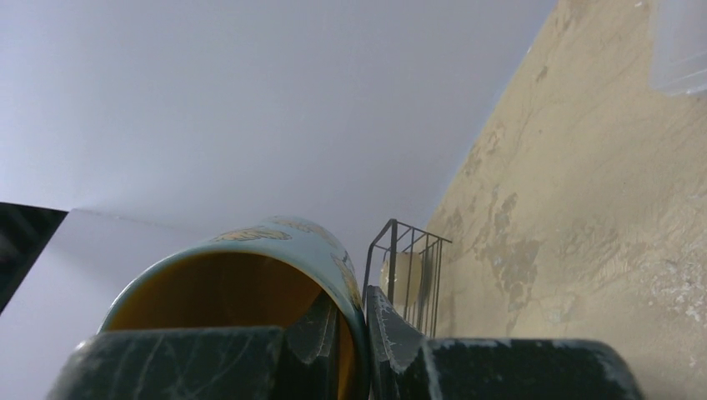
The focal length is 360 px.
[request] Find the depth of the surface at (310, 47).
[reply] Close to 53.8 cm.
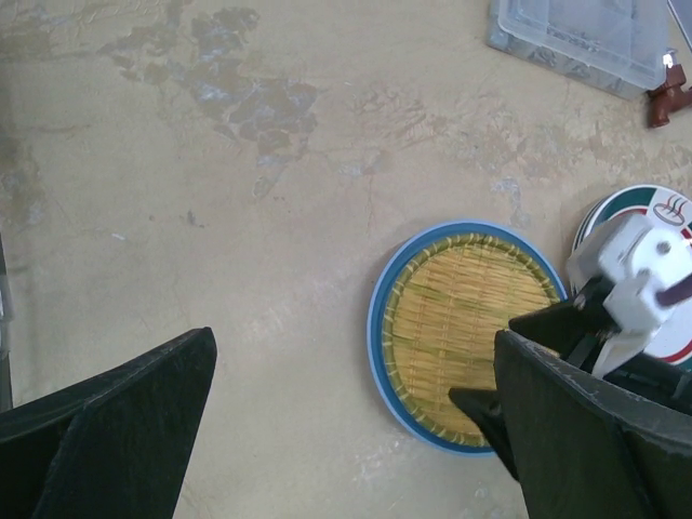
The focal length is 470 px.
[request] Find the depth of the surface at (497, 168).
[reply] Close to 45.5 cm.
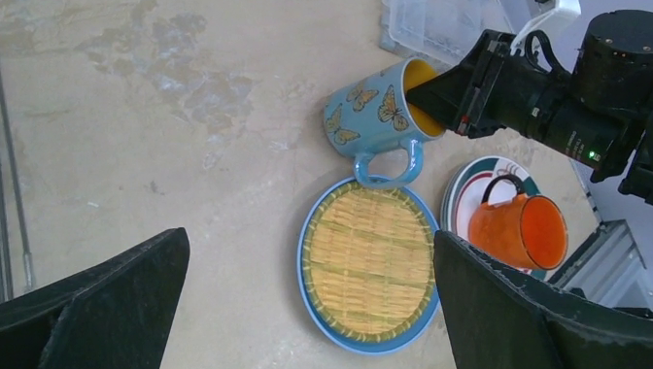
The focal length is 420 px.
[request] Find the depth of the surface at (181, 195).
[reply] Close to 41.5 cm.
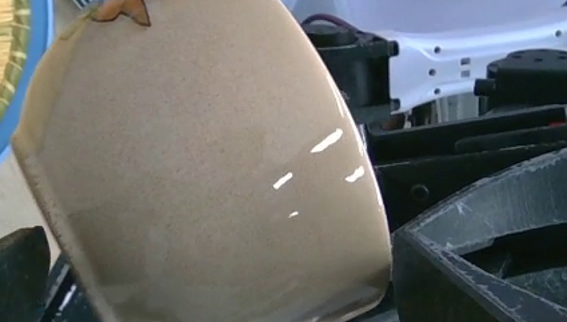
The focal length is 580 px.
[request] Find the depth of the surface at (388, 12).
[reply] Close to 81.5 cm.
